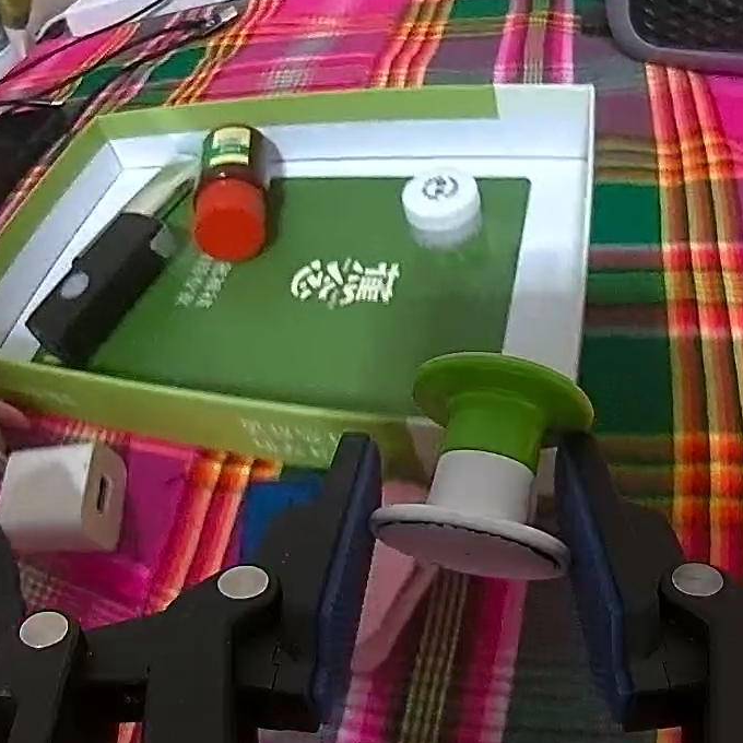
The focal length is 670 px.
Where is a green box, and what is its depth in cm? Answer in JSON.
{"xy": [529, 130], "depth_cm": 25.8}
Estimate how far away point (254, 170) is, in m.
0.249
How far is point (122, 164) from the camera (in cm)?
31.2
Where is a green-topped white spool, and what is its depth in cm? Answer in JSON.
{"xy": [498, 407], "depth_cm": 11.2}
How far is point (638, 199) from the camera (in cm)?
24.7
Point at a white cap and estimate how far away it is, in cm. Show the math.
Pixel: (444, 209)
Edge pixels: (434, 170), (453, 246)
Size in the image = sqrt((453 - 434)^2 + (246 - 170)^2) = 78 px
Real size: about 2.9 cm
Distance from the camera = focal length * real size / size in the image = 670 * 2.9 / 78 = 24.9 cm
